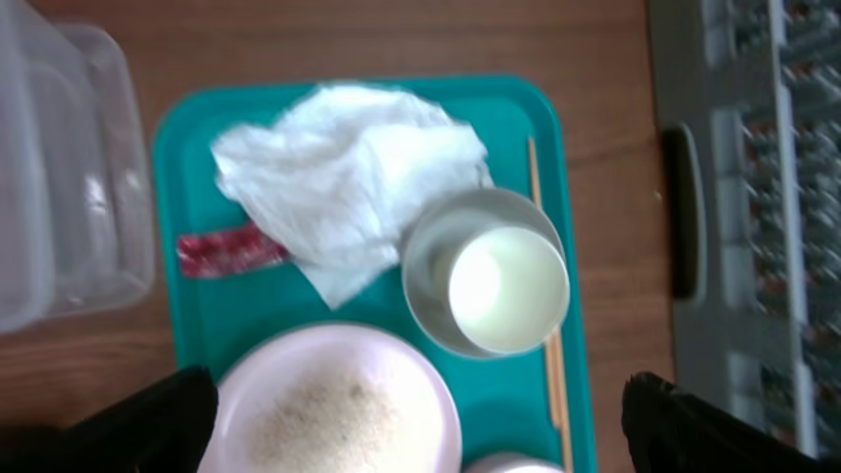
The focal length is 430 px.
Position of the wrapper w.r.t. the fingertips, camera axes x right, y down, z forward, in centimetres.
(-13.1, -2.5, 20.0)

